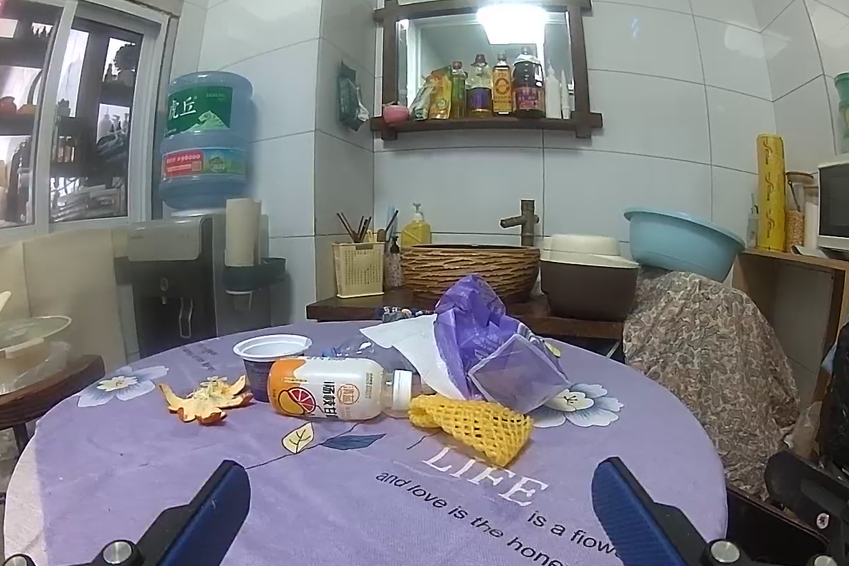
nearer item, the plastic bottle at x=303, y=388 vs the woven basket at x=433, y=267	The plastic bottle.
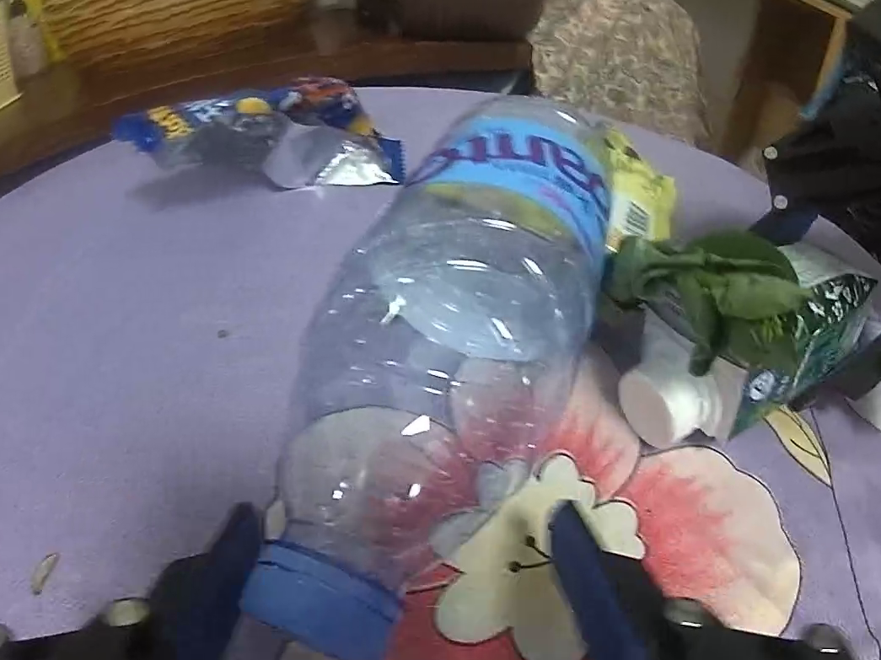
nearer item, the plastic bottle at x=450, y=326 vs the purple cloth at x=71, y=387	The plastic bottle.
